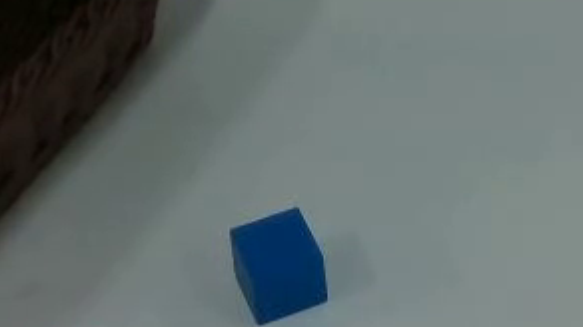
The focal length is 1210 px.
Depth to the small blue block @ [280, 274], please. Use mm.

456 mm

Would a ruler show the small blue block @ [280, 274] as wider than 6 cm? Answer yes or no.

no

